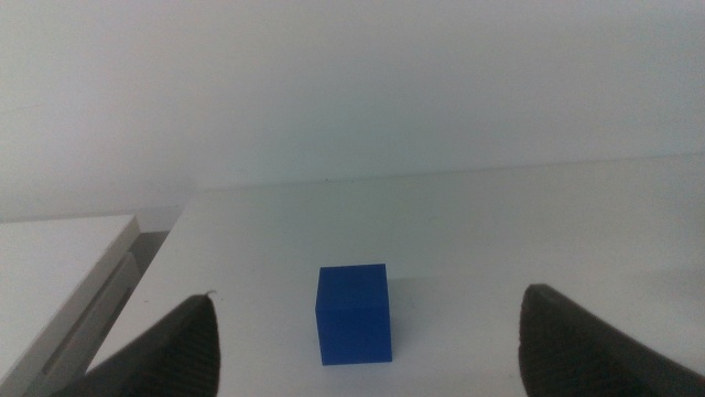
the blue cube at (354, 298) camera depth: 0.34 m.
